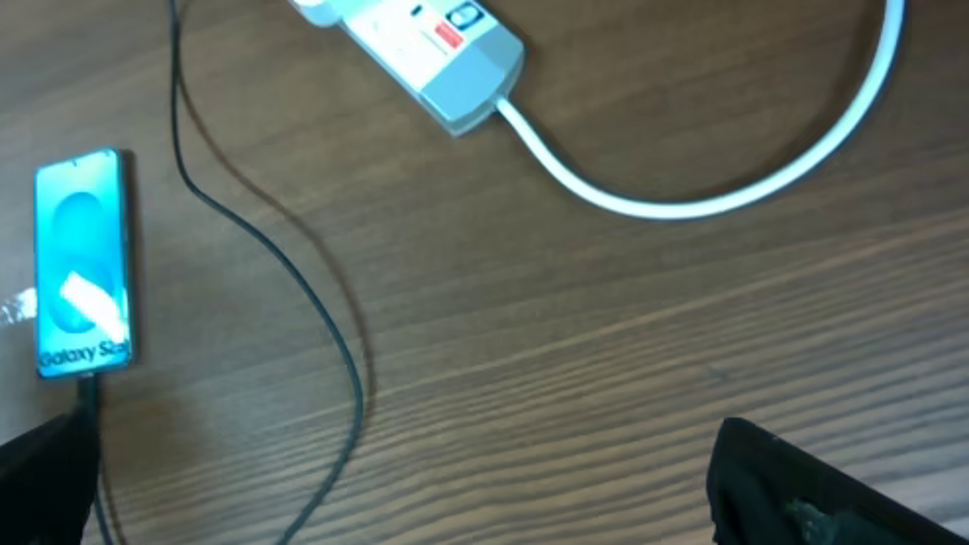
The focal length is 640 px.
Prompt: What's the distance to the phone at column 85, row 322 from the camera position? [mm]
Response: The phone at column 85, row 322 sits about 401 millimetres away.

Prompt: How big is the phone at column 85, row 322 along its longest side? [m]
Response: Approximately 0.144 metres.

